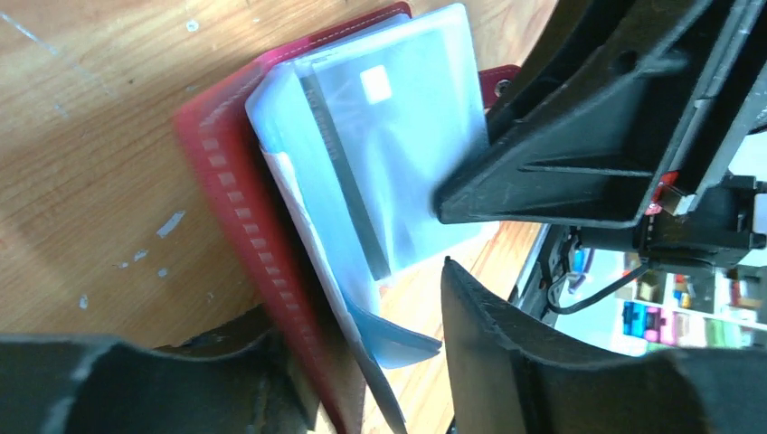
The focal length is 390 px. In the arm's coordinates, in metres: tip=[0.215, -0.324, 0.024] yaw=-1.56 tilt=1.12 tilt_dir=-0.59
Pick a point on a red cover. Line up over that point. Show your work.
Red cover: at (310, 343)
Where the gripper would land: (378, 265)
Offset right in the picture ~ -0.061 m
Offset up in the picture ~ -0.004 m
Picture right, in the arm's axes = (cos(yaw), sin(yaw)) = (cos(-1.56), sin(-1.56)) = (0.011, -1.000)
Picture up, in the arm's axes = (-sin(yaw), cos(yaw)) = (1.000, 0.011)
Move = offset right * picture right + offset up * picture up = -0.061 * (0.011, -1.000) + (-0.004) * (1.000, 0.011) = (-0.005, 0.061) m
Goal = tip + move = (0.215, -0.324) + (-0.005, 0.061) = (0.210, -0.263) m
Distance to move = sqrt((-0.005)**2 + 0.061**2) = 0.061 m
Lined up before the move (within 0.02 m)? 0.061 >= 0.02, so no
